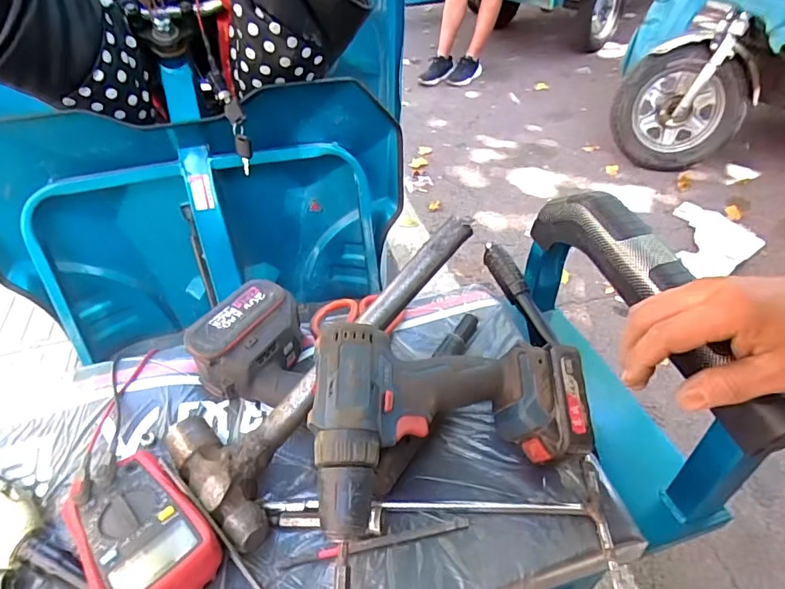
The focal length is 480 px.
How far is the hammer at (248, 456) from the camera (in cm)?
43.6
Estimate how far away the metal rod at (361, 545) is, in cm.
37.4
